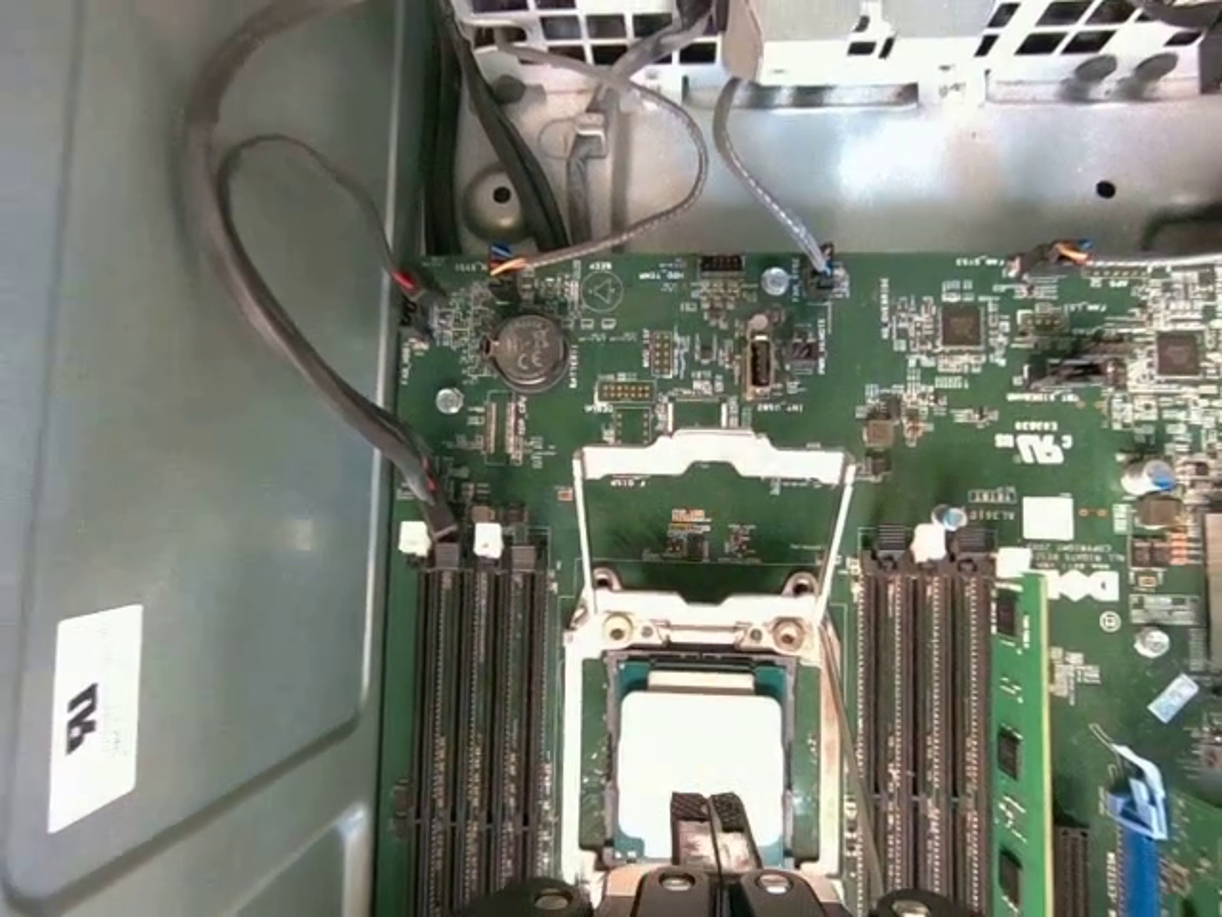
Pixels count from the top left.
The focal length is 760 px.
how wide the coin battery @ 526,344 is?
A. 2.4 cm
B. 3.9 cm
A.
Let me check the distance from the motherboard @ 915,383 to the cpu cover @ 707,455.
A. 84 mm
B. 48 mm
A.
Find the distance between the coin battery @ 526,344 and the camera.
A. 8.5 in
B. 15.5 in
A.
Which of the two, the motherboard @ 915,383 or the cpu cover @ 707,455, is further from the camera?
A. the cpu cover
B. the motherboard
B.
